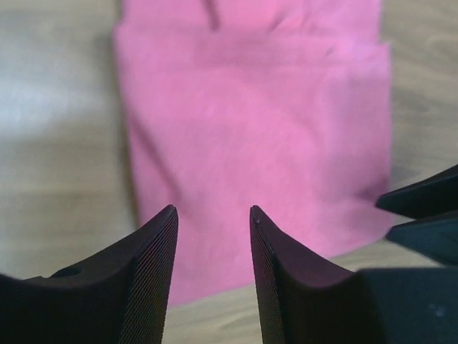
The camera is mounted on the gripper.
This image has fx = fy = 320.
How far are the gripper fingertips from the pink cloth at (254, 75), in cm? 14 centimetres
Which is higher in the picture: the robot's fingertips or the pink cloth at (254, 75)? the pink cloth at (254, 75)
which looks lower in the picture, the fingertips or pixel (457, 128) the fingertips
